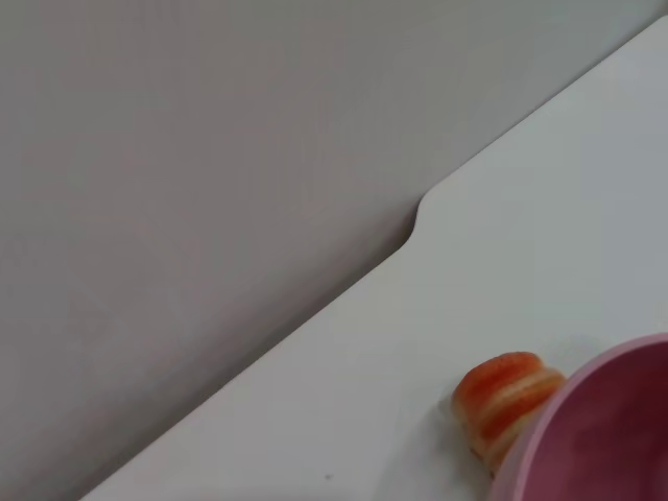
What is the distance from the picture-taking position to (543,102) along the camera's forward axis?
0.527 meters

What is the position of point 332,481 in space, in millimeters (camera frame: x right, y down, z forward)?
(3, 113, 315)

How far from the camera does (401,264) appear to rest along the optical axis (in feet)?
1.356

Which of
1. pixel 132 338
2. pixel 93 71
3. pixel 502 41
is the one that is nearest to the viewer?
pixel 93 71

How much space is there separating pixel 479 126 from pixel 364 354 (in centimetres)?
20.5

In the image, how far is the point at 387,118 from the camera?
381 mm

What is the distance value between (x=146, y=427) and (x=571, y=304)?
0.851 feet

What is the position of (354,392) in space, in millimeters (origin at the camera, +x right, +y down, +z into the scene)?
(15, 77, 349)

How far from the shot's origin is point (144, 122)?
0.261 meters

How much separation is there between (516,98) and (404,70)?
157mm

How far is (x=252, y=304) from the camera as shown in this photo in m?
0.381

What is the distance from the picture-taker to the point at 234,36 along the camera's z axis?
0.885 feet

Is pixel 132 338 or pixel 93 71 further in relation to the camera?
pixel 132 338

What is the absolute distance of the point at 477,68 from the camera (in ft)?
1.396

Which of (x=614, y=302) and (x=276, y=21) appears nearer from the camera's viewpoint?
(x=276, y=21)

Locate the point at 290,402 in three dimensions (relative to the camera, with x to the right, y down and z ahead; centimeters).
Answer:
(-2.0, 8.1, 34.7)

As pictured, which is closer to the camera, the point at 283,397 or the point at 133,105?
the point at 133,105

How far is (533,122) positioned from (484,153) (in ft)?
0.189

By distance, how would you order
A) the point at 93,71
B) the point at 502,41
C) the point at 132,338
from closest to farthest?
the point at 93,71, the point at 132,338, the point at 502,41

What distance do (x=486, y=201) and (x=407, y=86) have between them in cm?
11.5

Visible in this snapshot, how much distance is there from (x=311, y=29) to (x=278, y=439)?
0.676ft

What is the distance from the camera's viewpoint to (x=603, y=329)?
368 millimetres

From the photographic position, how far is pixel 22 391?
29.0 centimetres
